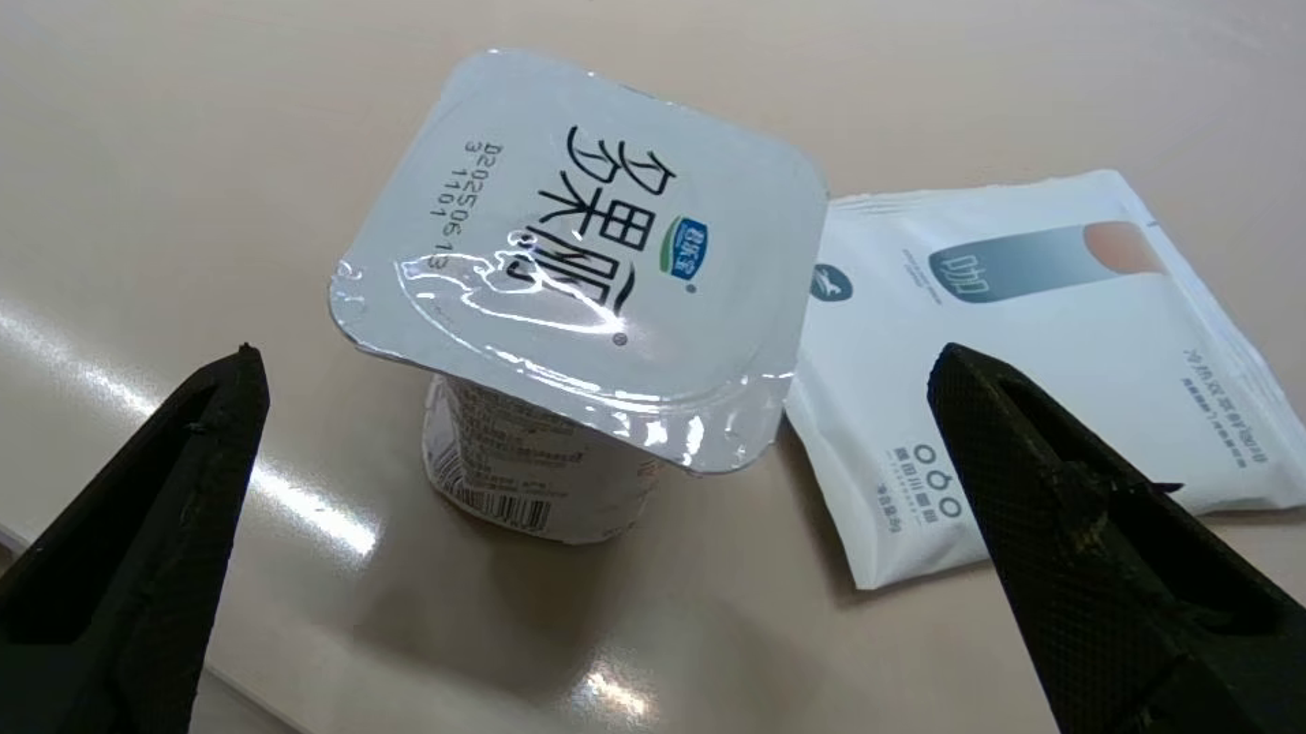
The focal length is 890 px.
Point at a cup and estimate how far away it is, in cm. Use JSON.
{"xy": [582, 254], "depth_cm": 12.0}
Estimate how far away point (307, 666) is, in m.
0.149
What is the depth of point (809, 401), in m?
0.183
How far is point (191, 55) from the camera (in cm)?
22.5
